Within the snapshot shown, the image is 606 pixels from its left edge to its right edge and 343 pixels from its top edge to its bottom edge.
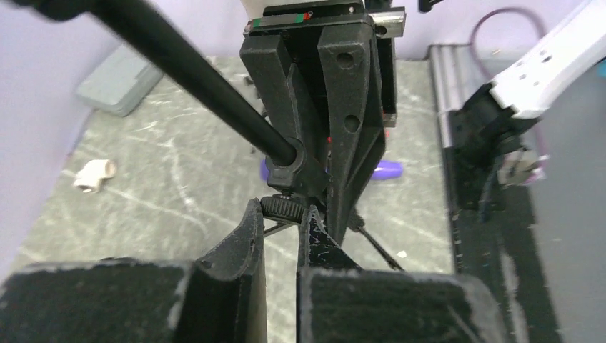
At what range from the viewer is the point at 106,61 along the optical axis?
0.667 m

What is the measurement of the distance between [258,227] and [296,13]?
0.104 meters

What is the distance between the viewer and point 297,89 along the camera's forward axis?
15.9 cm

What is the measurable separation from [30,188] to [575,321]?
0.879 m

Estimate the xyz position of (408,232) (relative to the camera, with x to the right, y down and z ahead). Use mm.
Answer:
(166, 93, 482)

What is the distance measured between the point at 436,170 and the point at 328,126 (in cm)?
40.0

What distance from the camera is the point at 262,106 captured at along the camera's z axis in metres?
0.631

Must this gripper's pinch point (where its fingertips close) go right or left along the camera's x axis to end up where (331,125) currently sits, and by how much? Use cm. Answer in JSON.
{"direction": "right", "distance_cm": 2.1}

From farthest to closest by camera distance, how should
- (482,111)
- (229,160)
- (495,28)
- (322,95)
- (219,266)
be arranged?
1. (495,28)
2. (229,160)
3. (482,111)
4. (322,95)
5. (219,266)

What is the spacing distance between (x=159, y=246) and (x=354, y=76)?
0.474 m

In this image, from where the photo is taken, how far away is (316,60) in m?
0.155

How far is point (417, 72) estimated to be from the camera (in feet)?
2.130

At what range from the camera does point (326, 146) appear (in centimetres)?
20.0

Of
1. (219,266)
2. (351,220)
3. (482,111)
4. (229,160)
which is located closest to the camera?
(219,266)

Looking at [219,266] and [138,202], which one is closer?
[219,266]

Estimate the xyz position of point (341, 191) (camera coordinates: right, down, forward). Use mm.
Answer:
(22, 10, 173)

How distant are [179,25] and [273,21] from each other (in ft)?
2.213

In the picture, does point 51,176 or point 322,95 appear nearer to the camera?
point 322,95

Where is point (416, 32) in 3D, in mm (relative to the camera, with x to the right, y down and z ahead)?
(248, -305, 662)

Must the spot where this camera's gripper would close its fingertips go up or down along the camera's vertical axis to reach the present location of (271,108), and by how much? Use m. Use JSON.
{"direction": "up", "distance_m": 0.052}

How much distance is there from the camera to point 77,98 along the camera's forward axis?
639mm

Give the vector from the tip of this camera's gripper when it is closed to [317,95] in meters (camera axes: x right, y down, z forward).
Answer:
(0.015, -0.062, 0.027)

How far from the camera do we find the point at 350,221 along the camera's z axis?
20.4 centimetres

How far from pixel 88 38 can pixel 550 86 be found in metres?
0.820

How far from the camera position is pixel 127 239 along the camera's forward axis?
0.512m

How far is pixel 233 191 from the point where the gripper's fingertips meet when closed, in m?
0.409
